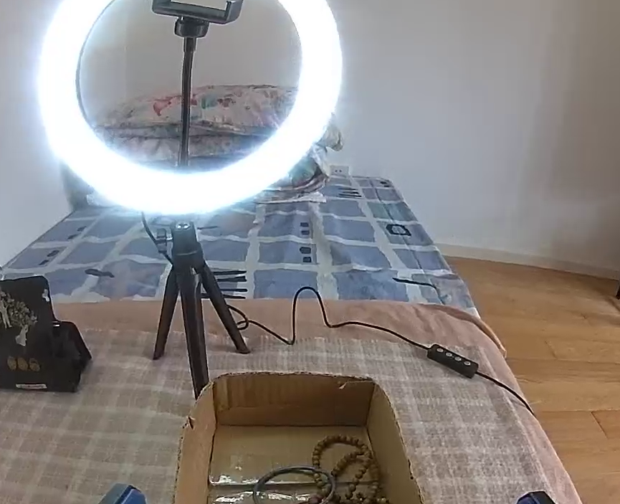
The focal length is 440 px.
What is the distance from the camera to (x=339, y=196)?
1.367 metres

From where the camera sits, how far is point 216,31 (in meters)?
1.479

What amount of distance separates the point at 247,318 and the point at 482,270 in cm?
137.1

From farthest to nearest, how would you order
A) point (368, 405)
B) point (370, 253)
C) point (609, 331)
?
point (609, 331), point (370, 253), point (368, 405)

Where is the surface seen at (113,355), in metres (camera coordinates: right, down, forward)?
(-0.257, 0.123, 0.524)

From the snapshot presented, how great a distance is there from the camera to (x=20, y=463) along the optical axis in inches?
13.46

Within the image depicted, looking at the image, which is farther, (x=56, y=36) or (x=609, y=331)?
(x=609, y=331)

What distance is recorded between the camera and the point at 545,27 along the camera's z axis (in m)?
1.457

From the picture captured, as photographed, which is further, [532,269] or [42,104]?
[532,269]

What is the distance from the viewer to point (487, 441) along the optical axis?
405 mm

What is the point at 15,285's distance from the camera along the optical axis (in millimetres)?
412

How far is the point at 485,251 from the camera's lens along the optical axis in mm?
1835

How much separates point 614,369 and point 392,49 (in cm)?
135.8

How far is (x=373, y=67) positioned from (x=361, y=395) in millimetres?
1457

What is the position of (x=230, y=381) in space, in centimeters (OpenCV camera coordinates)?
(-7.6, 12.0, 40.0)

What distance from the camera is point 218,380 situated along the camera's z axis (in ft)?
1.296

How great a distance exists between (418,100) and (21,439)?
5.377 ft

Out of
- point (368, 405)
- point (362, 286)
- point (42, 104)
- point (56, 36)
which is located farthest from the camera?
point (362, 286)

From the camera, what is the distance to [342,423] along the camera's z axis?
41.9 centimetres

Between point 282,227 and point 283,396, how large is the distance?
0.676 meters

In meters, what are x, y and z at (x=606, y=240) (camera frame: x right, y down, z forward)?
(1.392, -0.136, 1.772)

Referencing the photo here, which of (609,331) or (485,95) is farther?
(485,95)

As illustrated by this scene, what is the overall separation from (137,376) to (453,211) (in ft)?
5.083
